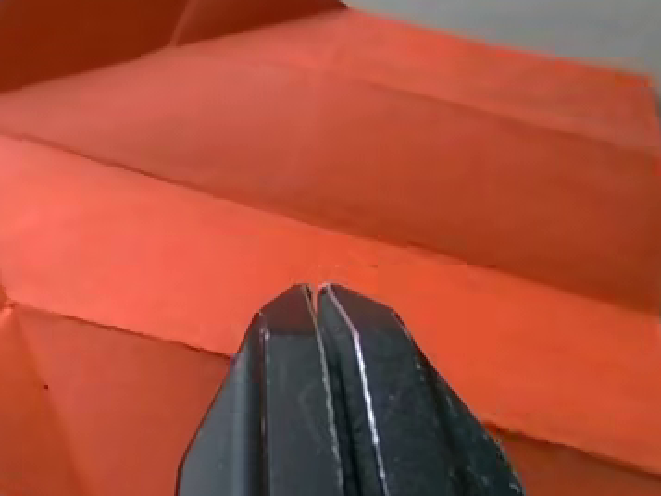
1. camera to the spot at pixel <330, 380> longer than camera to the spot at pixel <43, 267>?
Nope
2. Camera-to-spot at pixel <217, 330> range? Roughly is fine.
The depth is 11cm.
3. Which is nearer to us in this shot, the spot at pixel <123, 32> or the spot at pixel <62, 293>?
I'd say the spot at pixel <62, 293>.
4. depth of the spot at pixel <337, 445>
Roughly is fine.
6cm from the camera.
5. What's the z-distance of the spot at pixel <249, 24> from the camera? Roughly is fine.
Looks like 16cm.
